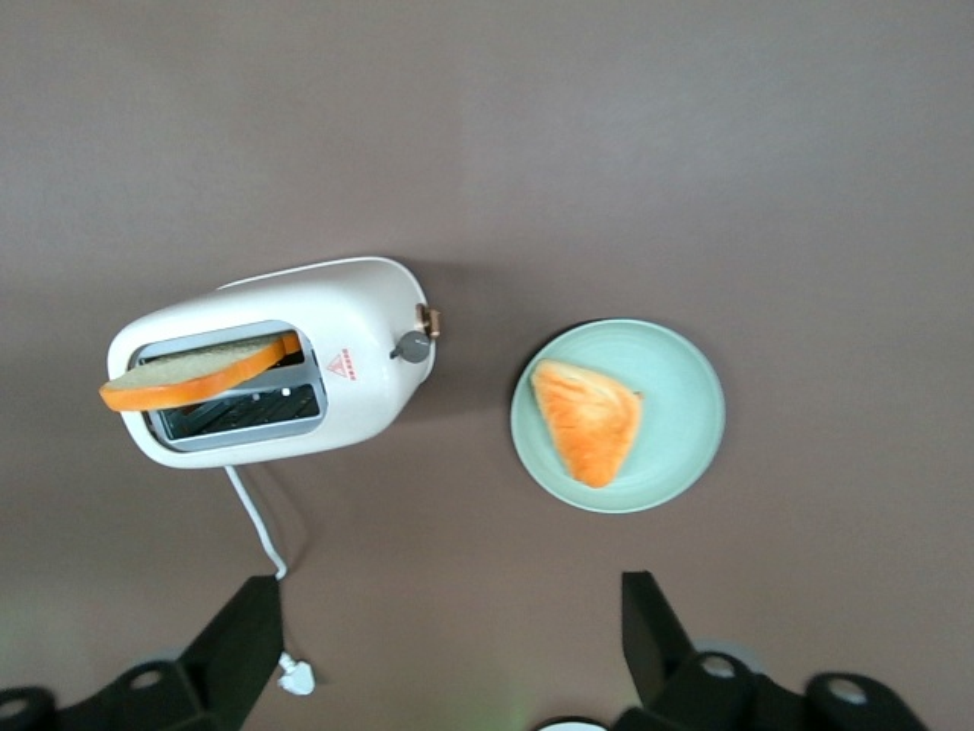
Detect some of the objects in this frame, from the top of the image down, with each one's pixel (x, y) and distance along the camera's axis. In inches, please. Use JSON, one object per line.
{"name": "white toaster", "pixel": [366, 328], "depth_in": 16.6}
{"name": "bread slice", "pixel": [198, 375], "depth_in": 14.9}
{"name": "bread slice", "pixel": [592, 419], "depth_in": 21.2}
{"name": "light green plate", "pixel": [682, 428], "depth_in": 22.7}

